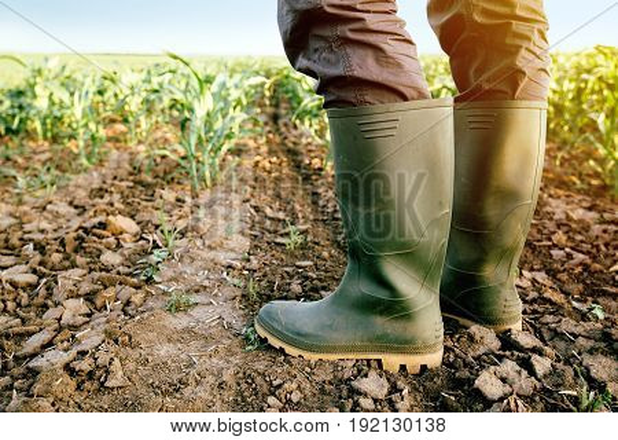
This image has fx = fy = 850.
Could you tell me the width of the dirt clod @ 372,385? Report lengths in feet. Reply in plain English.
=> Probably around 0.2 feet.
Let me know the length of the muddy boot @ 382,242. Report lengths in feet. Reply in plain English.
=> Best guess, 1.3 feet.
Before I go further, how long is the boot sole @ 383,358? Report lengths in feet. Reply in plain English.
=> That's around 1.0 feet.
